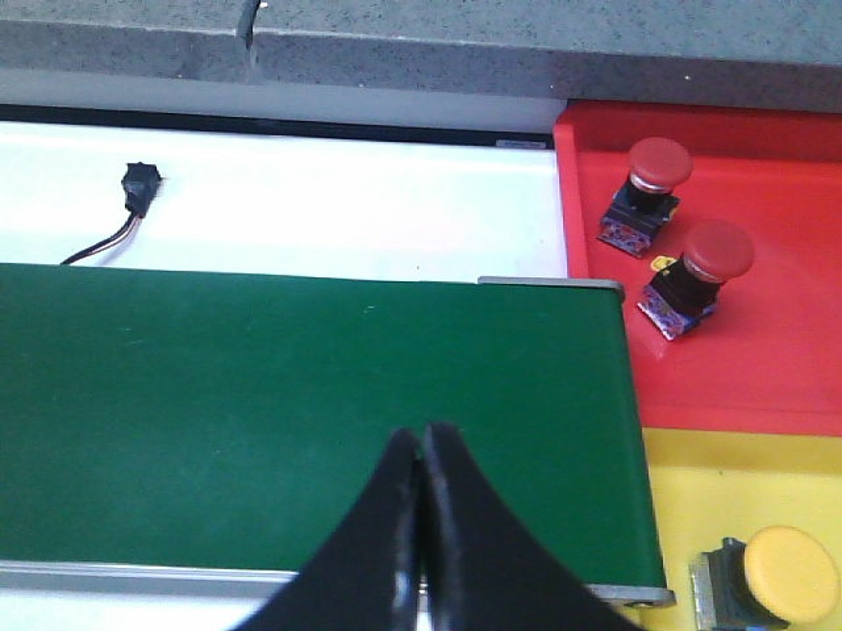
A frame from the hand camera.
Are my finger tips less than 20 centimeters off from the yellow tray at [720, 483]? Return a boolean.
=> False
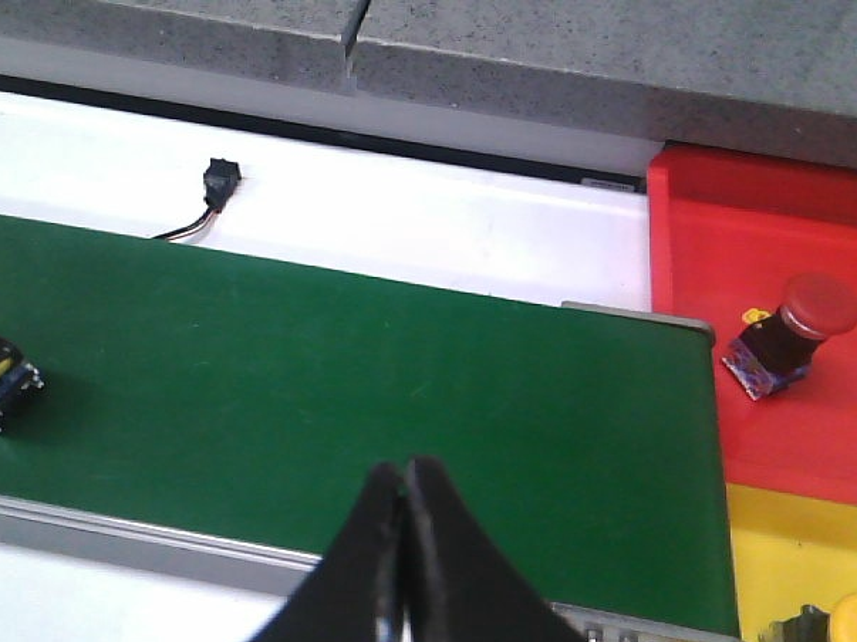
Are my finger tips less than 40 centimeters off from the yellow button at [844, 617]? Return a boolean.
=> True
